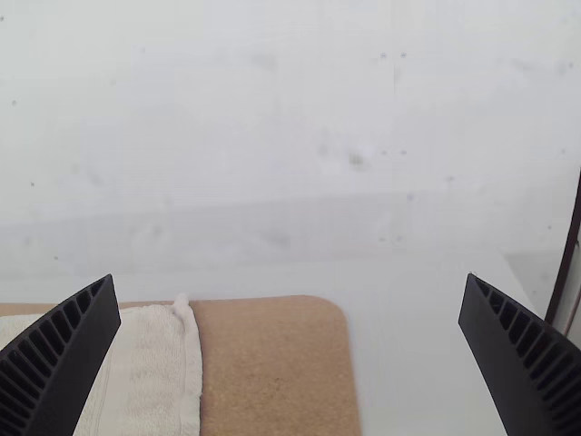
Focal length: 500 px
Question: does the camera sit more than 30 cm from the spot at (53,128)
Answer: yes

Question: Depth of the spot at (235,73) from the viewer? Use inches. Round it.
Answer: around 26 in

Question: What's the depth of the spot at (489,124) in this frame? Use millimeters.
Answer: around 708 mm

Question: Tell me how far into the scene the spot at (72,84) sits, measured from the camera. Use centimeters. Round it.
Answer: around 65 cm

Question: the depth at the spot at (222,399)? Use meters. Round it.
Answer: around 0.35 m

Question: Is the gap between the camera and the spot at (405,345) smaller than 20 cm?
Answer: no

